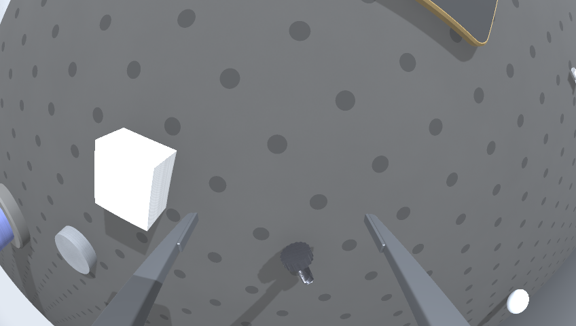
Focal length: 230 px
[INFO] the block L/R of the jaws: left
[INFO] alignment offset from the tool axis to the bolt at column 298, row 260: 0.9 cm right, then 3.3 cm down
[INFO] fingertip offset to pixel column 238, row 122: 2.1 cm left, then 4.2 cm up, then 2.2 cm forward
